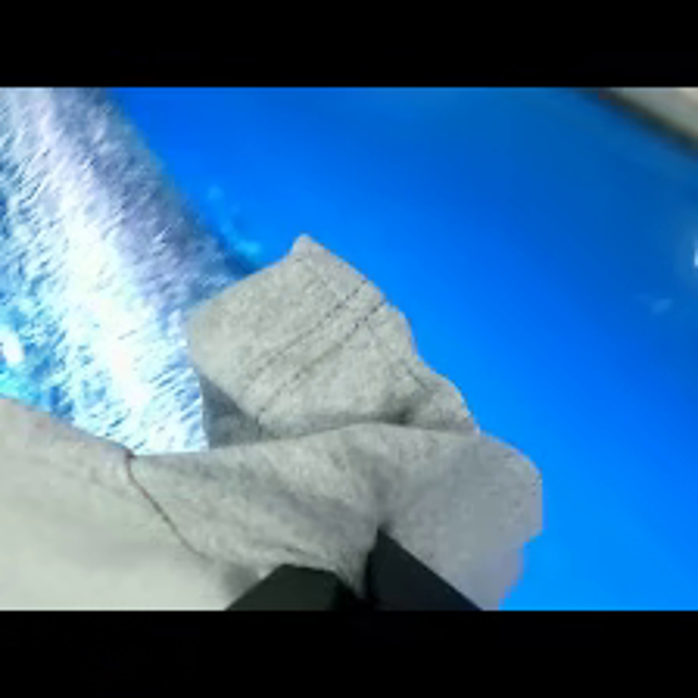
Depth reading at the spot at pixel (126, 353) (m)? Round it.
0.41

Based on this photo, what's the distance between the spot at pixel (126, 347) and the spot at pixel (110, 425) (m)? Round it.
0.05

Looking at this photo, what's the depth of the spot at pixel (104, 422) (m)? Round it.
0.40

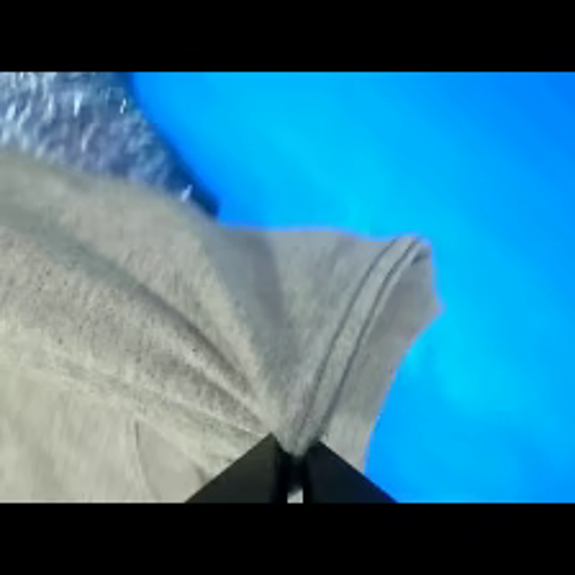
Depth reading at the spot at pixel (504, 196) (m)? Round it.
0.30

Based on this photo, what's the distance between the spot at pixel (504, 196) and the spot at pixel (432, 196) (m)? Round it.
0.04

Looking at this photo, what's the depth of the spot at pixel (460, 435) (m)? Round it.
0.30

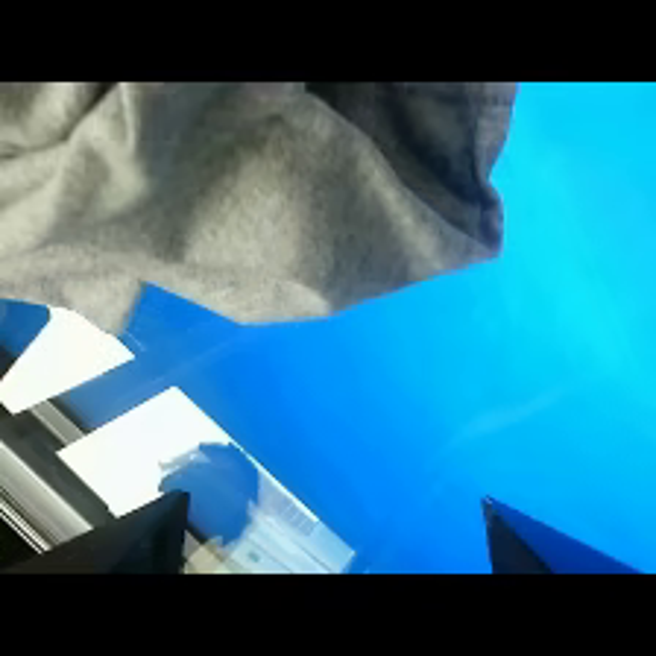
Depth reading at the spot at pixel (654, 370) (m)? Round it.
0.19

Based on this photo, what's the distance between the spot at pixel (505, 390) and the spot at pixel (645, 335) (m)? Round it.
0.04

Looking at this photo, what's the depth of the spot at pixel (505, 390) (m)? Round it.
0.21

